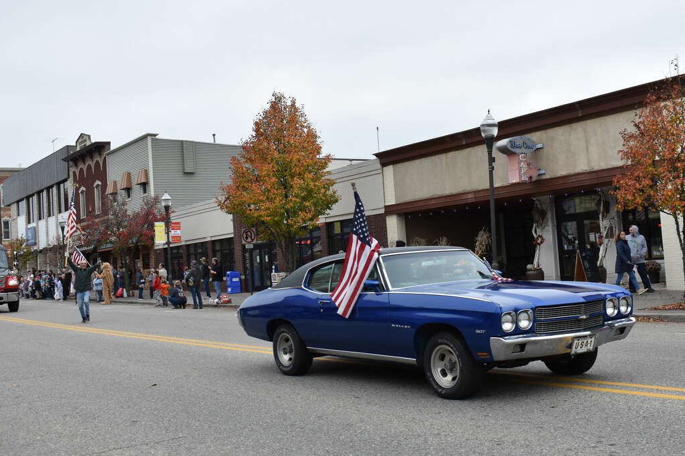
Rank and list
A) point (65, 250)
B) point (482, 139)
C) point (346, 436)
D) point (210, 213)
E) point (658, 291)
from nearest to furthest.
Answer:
point (346, 436) → point (658, 291) → point (482, 139) → point (210, 213) → point (65, 250)

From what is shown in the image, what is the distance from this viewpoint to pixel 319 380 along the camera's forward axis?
29.0 feet

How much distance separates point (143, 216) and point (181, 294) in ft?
43.8

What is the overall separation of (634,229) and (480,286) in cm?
1282

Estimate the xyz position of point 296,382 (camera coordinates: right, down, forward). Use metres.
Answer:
(-0.55, 1.85, 8.79)

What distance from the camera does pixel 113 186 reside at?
163ft

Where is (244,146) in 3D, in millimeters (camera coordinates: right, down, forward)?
(-3698, -3094, 27847)

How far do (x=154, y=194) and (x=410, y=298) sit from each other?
3992 cm

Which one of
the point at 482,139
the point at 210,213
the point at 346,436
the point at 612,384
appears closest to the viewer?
the point at 346,436

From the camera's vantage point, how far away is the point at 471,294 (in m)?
6.91

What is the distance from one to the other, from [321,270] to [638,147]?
9352 mm

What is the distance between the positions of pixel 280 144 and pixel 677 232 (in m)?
15.4

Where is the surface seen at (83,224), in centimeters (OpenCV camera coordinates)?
(-1786, -23, 5093)

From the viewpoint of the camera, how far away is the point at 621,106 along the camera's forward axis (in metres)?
19.8

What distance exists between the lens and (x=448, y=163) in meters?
25.3

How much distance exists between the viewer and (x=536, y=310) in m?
6.58

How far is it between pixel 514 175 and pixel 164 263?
28.3 m

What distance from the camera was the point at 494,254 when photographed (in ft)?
58.3

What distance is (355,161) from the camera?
1916 inches

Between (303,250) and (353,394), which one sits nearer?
(353,394)

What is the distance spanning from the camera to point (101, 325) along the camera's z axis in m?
20.1

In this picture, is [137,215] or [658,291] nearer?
[658,291]

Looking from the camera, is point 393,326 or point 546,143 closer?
point 393,326
